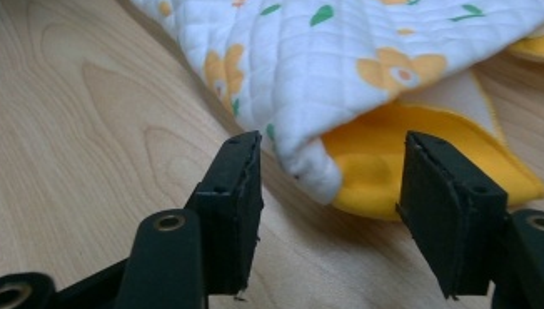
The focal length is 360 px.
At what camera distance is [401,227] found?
12.4 cm

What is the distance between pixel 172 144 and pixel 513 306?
0.126 metres

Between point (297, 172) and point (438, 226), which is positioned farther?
point (297, 172)

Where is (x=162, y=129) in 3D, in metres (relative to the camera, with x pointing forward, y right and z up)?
(0.156, -0.046, 0.011)

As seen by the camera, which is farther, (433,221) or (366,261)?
(366,261)

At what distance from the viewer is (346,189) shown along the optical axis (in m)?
0.111

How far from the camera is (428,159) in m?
0.081

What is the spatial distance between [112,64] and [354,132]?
13.3cm

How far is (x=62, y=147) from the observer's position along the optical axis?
0.157 metres

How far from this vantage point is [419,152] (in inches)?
3.32

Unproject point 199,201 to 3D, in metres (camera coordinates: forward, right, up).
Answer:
(0.072, -0.014, -0.009)

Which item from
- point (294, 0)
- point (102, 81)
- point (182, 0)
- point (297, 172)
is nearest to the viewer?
point (297, 172)

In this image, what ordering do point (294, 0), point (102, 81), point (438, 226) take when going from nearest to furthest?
point (438, 226) < point (294, 0) < point (102, 81)

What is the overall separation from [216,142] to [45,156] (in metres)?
0.070

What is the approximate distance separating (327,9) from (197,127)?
0.071 metres

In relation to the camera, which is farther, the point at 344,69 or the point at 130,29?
the point at 130,29

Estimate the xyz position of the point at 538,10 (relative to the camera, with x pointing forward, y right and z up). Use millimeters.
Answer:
(128, 102, 55)

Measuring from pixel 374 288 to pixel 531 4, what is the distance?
12.3 cm

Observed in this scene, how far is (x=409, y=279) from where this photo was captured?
11.5 centimetres

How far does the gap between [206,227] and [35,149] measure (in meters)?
0.121

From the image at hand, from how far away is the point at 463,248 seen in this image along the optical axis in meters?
0.068

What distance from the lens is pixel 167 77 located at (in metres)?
0.171

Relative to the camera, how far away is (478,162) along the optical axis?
4.07 inches
